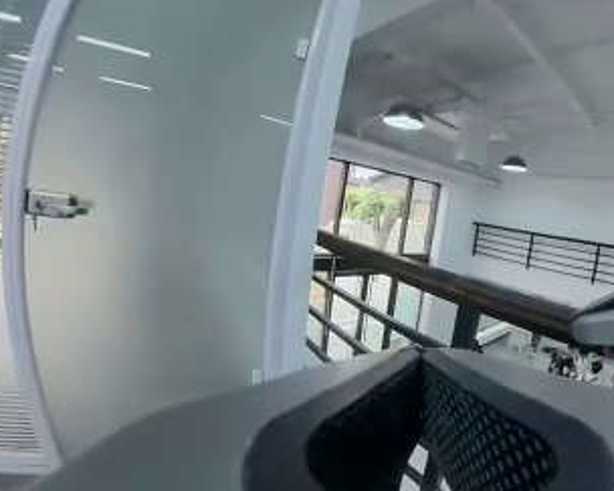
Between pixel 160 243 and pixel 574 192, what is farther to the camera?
pixel 574 192

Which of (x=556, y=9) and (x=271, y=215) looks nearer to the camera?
(x=271, y=215)

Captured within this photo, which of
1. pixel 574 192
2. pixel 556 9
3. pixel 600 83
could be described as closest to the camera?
pixel 556 9

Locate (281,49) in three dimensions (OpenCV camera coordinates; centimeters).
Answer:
(-13.3, -70.2, 102.3)

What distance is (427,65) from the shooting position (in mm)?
3333

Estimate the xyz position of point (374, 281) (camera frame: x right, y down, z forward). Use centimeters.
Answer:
(118.6, 67.4, 547.7)

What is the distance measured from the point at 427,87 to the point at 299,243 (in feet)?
13.151

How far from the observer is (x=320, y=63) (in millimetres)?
1060

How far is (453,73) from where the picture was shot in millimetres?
3483

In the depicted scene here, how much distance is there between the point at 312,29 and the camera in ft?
3.404

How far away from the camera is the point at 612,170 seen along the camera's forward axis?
3.223 m

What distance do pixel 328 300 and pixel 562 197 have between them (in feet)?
15.049

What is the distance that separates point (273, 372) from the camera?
127.7cm

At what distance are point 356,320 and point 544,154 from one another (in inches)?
180.71

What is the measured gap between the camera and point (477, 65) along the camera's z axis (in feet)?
10.299

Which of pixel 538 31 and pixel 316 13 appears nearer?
pixel 316 13

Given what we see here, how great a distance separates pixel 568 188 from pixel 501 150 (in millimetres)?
1572

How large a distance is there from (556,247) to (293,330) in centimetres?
544.2

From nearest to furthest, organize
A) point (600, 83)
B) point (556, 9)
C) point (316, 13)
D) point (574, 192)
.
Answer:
point (316, 13), point (556, 9), point (600, 83), point (574, 192)

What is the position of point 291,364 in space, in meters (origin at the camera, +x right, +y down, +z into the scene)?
(-0.077, 0.487, 1.285)

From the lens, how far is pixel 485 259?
18.208 ft

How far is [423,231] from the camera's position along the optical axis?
18.873 ft

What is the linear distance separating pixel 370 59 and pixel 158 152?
11.712 ft
